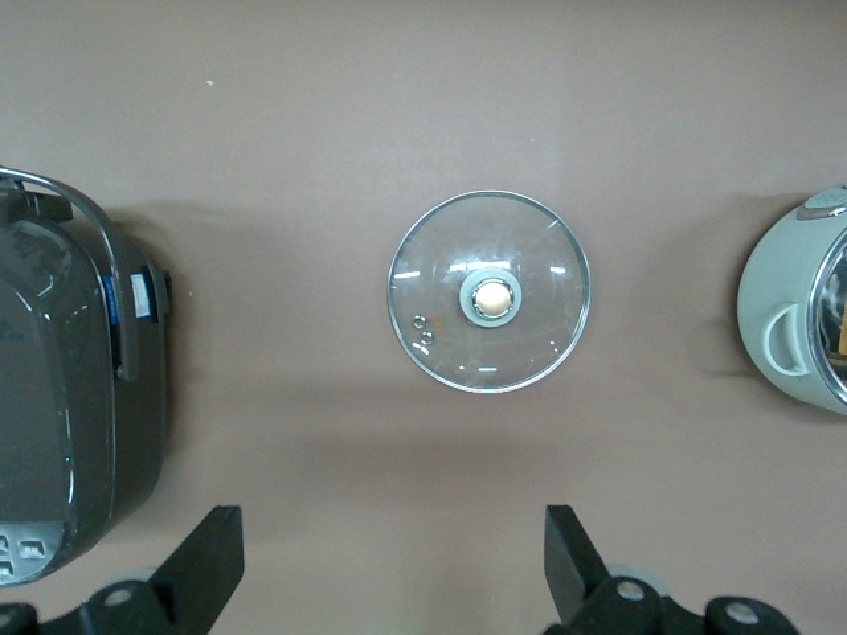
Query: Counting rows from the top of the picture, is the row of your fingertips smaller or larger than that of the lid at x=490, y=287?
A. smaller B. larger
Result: B.
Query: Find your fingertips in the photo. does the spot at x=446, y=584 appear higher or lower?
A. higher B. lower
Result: B.
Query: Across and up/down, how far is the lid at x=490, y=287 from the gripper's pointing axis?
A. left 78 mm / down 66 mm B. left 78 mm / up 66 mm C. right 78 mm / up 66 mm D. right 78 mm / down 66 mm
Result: C.
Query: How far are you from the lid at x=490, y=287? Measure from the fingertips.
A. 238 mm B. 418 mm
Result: B.
